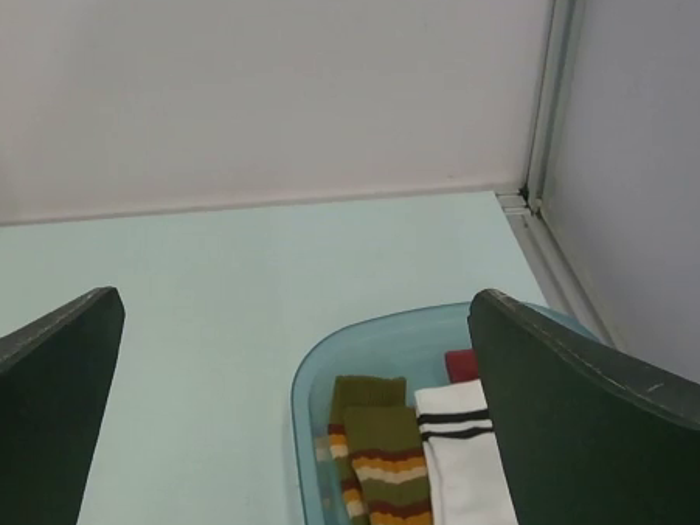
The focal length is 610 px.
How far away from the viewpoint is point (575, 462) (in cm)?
9.8

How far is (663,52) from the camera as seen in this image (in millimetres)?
531

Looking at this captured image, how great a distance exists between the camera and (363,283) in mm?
673

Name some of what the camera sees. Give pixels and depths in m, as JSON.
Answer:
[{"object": "teal bin", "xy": [315, 474], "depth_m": 0.415}]

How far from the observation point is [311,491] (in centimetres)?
40.5

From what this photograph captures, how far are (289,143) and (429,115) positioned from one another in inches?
7.11

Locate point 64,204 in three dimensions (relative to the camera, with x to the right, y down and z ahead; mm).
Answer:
(-398, -81, 811)

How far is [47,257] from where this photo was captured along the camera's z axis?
28.23 inches

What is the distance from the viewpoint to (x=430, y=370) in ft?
1.763

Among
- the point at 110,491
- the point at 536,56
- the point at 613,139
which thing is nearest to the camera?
the point at 110,491

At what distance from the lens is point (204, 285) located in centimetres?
67.3

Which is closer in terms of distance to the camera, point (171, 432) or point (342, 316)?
point (171, 432)

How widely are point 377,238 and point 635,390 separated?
0.650 metres

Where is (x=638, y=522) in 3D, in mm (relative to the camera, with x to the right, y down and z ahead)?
(36, 32, 81)

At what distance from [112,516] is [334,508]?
17.7 cm

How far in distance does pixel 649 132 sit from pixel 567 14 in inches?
7.63

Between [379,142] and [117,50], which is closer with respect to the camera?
[117,50]

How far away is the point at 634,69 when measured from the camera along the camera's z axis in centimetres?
58.1
